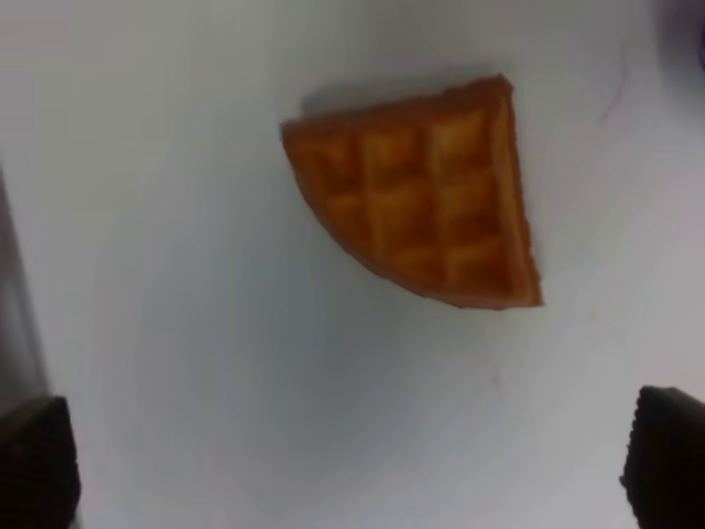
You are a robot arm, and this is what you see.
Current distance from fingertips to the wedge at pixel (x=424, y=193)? roughly 12.5 cm
